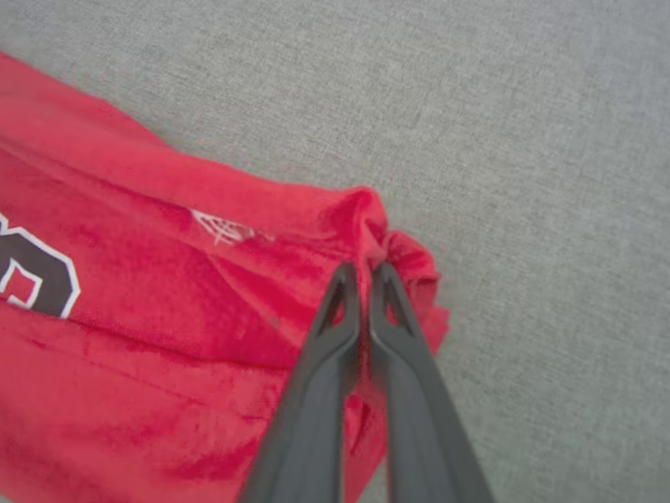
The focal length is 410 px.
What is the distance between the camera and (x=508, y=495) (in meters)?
0.14

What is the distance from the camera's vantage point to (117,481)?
152 millimetres

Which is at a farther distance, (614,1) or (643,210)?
(614,1)

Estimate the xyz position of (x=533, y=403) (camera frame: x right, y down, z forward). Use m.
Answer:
(0.075, 0.057, 0.145)

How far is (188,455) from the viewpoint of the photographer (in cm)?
15.1

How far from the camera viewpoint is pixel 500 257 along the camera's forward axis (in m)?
0.16

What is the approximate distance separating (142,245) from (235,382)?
0.233 ft

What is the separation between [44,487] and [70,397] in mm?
34

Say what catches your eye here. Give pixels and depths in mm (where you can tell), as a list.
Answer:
- shirt (81, 289): 173 mm
- garment (405, 247)

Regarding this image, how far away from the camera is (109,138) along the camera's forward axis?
177mm

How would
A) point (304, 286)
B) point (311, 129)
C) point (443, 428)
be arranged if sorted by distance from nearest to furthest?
point (443, 428) < point (304, 286) < point (311, 129)

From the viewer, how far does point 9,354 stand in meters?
0.17

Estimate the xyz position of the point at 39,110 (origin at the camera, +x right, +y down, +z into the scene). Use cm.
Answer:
(-13.6, -6.5, 19.0)

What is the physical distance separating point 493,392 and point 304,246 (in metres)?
0.09

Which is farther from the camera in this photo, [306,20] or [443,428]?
[306,20]

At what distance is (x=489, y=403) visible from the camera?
0.15m

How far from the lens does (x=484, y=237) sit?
0.533 feet
